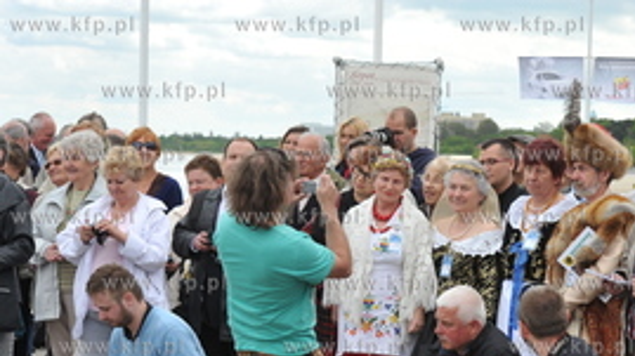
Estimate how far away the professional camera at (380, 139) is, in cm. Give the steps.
Edges: (362, 135), (397, 142)
Physical size ≈ 20.1 cm
Size in pixels = √((397 − 362)² + (142 − 135)²) = 36 px
Focal length ≈ 2150 px
Depth = focal length × physical size ÷ size in pixels = 2150 × 20.1 ÷ 36 = 1200.4 cm
